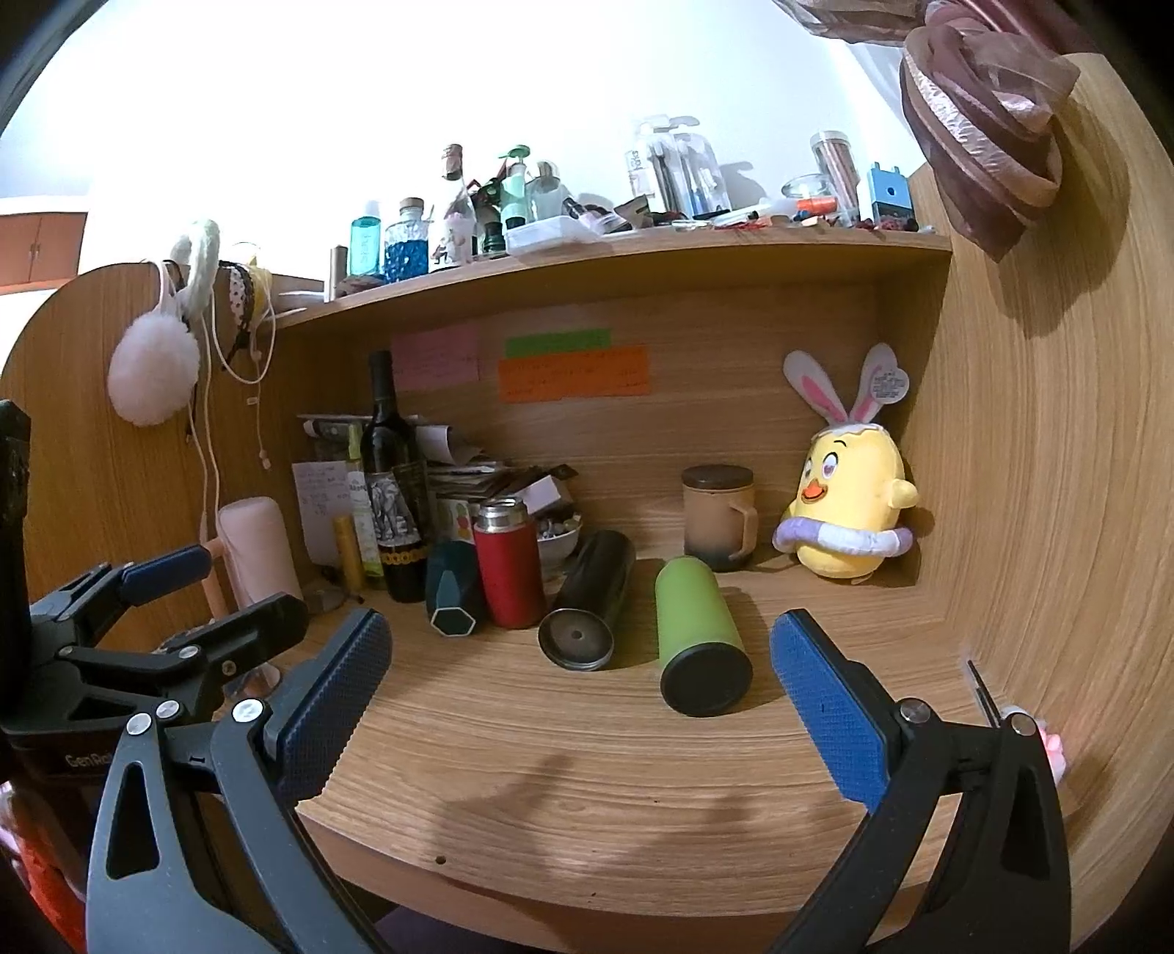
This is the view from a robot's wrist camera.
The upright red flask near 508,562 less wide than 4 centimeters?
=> no
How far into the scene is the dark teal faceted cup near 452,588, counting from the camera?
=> 42.9 centimeters
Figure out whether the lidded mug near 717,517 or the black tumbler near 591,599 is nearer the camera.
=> the black tumbler
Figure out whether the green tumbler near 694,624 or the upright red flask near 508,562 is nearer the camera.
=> the green tumbler
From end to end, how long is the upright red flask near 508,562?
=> 13.2 centimeters
